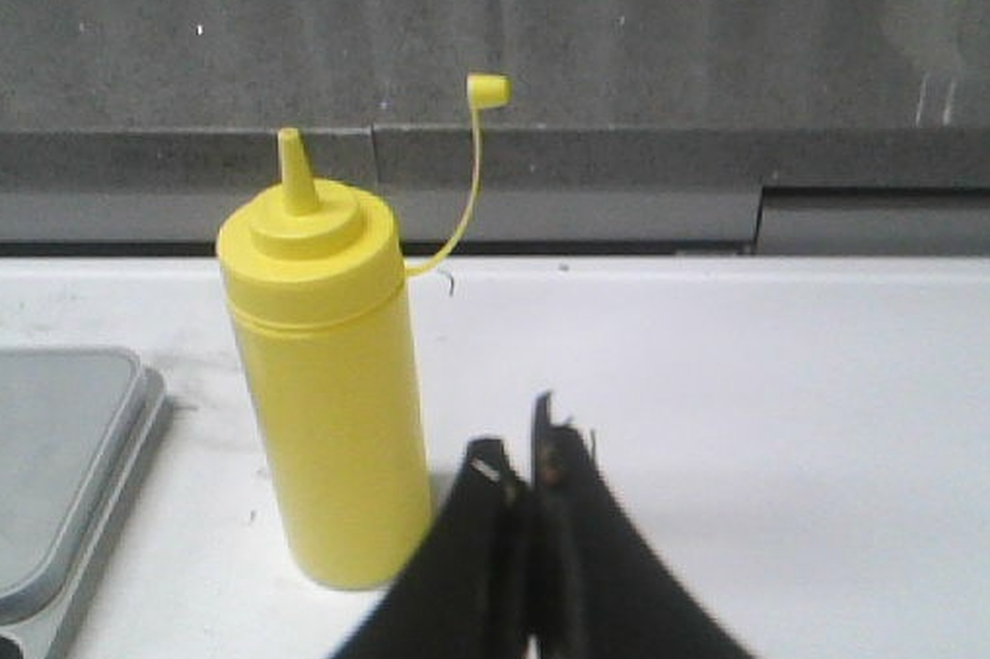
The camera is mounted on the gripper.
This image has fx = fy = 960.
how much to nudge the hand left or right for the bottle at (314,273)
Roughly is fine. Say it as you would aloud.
Left three inches.
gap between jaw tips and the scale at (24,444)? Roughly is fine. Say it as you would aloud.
Fifteen inches.
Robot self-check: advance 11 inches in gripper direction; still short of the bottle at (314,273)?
No.
